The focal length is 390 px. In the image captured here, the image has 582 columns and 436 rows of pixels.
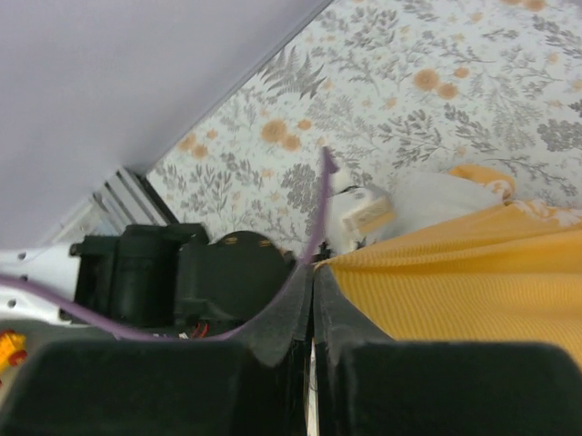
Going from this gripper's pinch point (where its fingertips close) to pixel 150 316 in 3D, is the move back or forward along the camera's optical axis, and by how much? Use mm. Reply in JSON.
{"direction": "forward", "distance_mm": 143}

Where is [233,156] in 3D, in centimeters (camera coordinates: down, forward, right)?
(-10.7, 69.5, -9.9)

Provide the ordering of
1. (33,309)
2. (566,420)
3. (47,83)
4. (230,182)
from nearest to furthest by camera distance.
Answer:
(566,420), (33,309), (47,83), (230,182)

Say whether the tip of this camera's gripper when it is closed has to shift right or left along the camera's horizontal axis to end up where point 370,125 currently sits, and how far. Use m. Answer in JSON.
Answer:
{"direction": "right", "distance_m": 0.121}

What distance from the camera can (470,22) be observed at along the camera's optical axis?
63.2 centimetres

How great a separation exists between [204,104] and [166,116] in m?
0.07

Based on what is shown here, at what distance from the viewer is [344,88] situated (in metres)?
0.67

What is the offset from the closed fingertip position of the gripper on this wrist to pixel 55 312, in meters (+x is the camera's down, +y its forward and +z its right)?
(0.047, 0.138, -0.175)

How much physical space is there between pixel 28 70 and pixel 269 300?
513mm

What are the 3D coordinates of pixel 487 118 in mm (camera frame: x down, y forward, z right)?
(-152, 580, 300)

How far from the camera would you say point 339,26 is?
2.314 feet

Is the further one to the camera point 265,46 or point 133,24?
point 265,46

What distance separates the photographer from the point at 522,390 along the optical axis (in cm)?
2.9

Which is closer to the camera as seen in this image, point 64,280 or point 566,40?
point 64,280

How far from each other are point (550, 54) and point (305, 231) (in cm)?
46.6

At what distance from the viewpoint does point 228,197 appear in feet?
2.21

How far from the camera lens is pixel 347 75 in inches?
26.45

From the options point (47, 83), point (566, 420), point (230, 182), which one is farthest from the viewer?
point (230, 182)

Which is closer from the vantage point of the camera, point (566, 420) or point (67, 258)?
point (566, 420)

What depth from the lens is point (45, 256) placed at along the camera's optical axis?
0.30 meters

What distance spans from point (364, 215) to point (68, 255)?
0.23 meters

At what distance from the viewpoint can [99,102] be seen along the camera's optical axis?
0.64 m

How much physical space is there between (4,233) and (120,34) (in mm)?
403

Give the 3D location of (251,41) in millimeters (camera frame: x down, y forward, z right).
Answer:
(-328, 736, -72)

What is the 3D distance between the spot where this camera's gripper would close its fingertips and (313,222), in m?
0.47

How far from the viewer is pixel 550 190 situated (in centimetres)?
52.7

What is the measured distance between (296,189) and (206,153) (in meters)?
0.18
